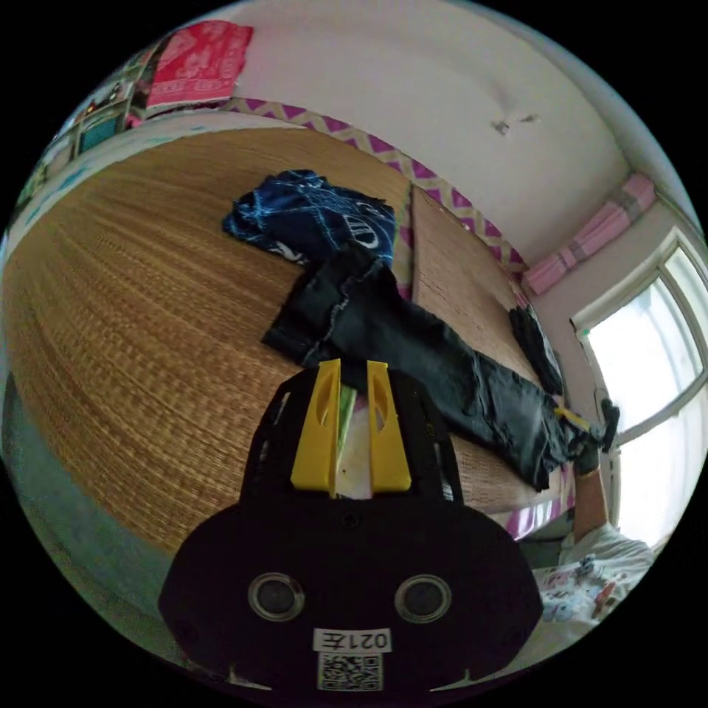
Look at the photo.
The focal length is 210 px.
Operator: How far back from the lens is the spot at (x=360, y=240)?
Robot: 14.4 in.
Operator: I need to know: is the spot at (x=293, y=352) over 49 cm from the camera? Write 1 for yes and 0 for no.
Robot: 0
